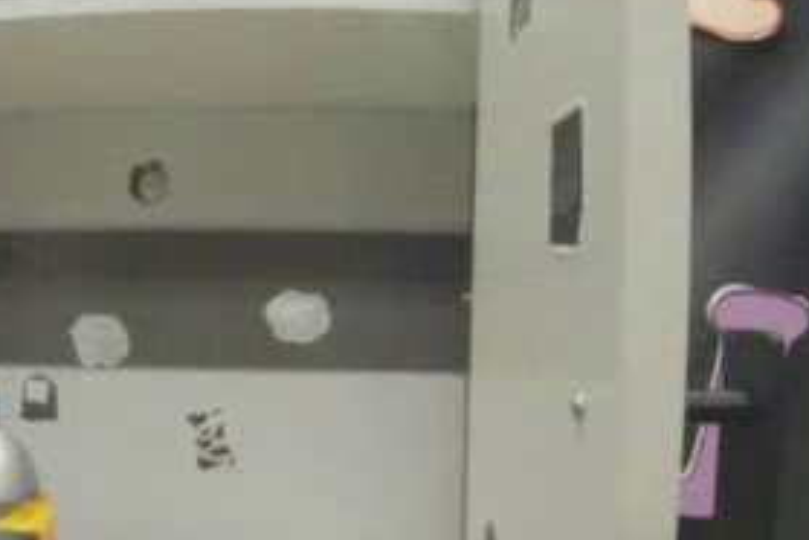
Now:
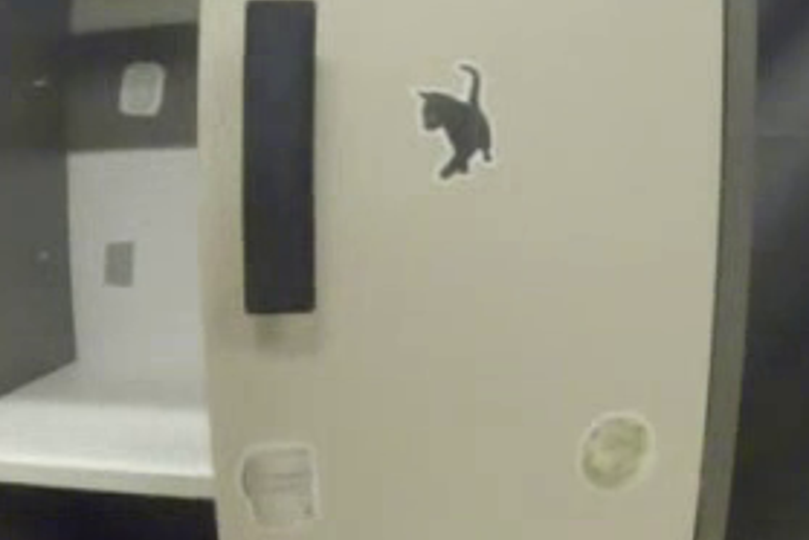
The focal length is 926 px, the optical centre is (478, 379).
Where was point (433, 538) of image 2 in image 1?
out of view
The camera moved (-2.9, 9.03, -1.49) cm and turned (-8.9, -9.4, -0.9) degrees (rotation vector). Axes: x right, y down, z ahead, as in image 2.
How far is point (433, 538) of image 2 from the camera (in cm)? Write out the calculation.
In image 1: out of view, so can't triangulate
Depth ≈ 47.0 cm
